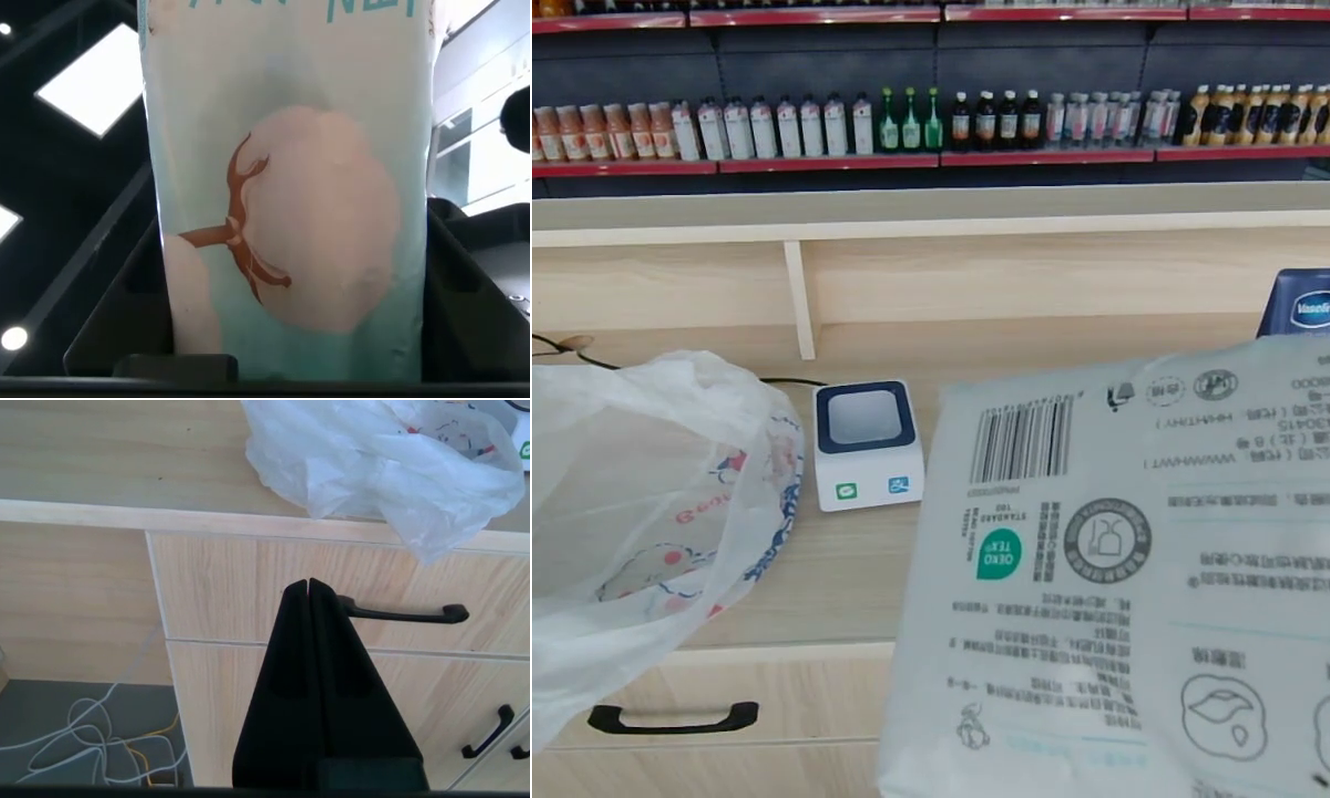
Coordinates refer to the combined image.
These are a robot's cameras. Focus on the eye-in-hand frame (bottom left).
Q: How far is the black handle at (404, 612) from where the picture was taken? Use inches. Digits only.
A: 12.6
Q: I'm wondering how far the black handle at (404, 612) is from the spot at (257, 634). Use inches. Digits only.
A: 5.5
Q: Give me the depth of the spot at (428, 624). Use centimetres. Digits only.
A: 33.0
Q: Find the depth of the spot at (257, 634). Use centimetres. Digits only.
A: 34.6
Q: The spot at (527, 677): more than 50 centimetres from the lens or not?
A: no
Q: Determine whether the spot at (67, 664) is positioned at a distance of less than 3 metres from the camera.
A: yes
